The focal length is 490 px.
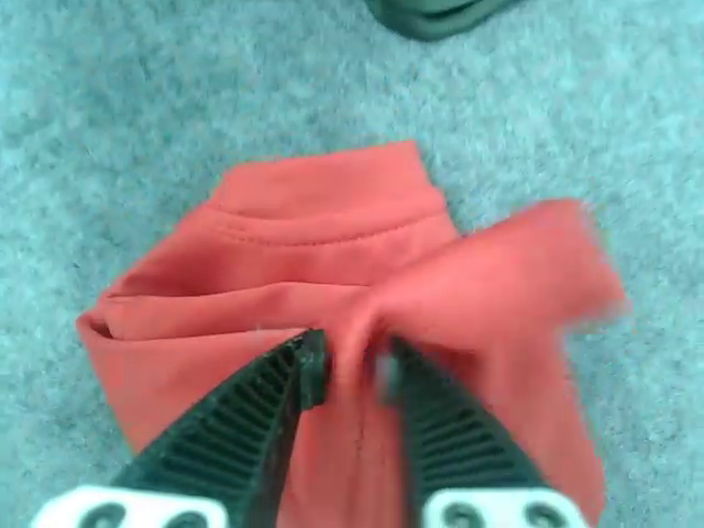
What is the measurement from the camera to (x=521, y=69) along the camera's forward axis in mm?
180

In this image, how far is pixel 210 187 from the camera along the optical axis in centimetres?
17.0

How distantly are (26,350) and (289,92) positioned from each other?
124 mm

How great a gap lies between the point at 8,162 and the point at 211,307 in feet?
0.282

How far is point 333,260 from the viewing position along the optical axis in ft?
0.517

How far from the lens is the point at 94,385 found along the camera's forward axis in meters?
0.170

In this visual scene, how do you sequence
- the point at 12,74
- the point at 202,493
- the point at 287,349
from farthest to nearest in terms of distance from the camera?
the point at 12,74, the point at 287,349, the point at 202,493

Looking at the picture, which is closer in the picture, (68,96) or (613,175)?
(68,96)

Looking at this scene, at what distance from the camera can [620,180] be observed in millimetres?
187

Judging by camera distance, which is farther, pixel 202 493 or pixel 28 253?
pixel 28 253

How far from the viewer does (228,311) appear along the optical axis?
15.1cm

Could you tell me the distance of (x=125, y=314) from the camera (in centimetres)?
14.5

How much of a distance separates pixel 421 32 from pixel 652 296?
0.131 meters

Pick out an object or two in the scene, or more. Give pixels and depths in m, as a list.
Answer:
- red shirt (331,253): 0.157 m

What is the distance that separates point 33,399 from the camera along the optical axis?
16.8cm

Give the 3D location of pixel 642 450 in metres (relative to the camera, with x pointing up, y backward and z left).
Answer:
(-0.073, -0.195, -0.110)

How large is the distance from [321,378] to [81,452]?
0.350 feet

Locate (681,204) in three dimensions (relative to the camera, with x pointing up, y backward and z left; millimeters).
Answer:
(23, -191, -122)
